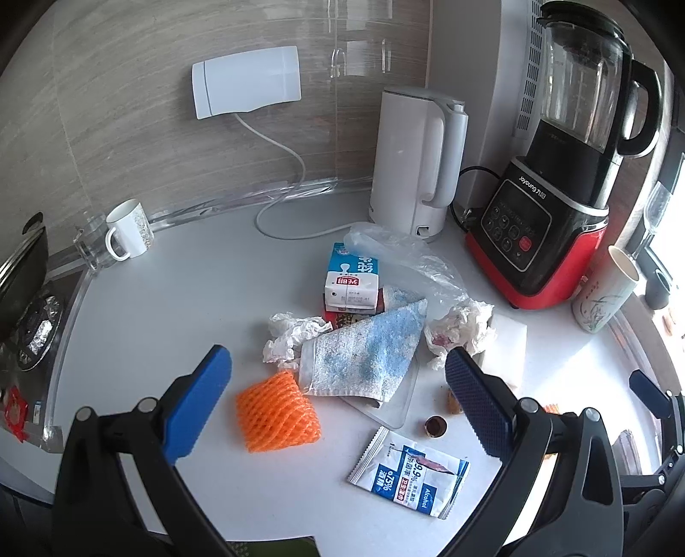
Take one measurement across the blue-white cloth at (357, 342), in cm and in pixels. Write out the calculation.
Actual size ≈ 10.9 cm
Endpoints: (318, 337), (415, 351)
Size in pixels = √((415 - 318)² + (351 - 337)²) = 98 px
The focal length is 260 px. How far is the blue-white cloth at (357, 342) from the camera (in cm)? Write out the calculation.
Depth = focal length × actual size / size in pixels = 260 × 10.9 / 98 = 28.9 cm
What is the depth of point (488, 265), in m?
0.373
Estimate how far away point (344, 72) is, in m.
0.394
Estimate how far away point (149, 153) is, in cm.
38.7
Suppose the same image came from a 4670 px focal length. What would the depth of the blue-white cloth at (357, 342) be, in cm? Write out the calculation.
Depth = focal length × actual size / size in pixels = 4670 × 10.9 / 98 = 519.4 cm
